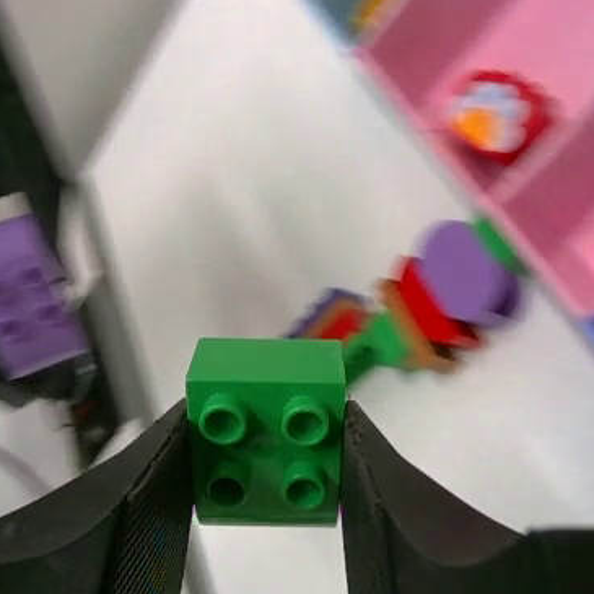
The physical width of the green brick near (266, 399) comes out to 0.030 metres.
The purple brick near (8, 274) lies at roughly 0.250 metres from the camera.
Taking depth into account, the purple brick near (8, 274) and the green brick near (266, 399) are 0.169 metres apart.
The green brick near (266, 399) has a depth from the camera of 0.124 metres.
